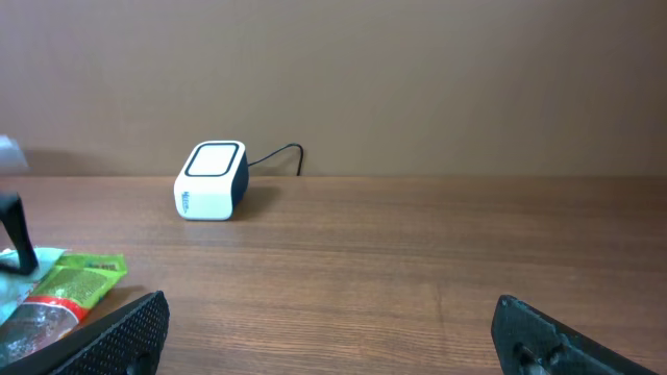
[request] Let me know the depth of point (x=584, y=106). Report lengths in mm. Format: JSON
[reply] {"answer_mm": 537}
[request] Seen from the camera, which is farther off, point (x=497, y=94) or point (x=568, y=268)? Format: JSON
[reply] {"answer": "point (x=497, y=94)"}
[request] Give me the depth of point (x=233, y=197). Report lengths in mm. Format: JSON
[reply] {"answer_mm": 506}
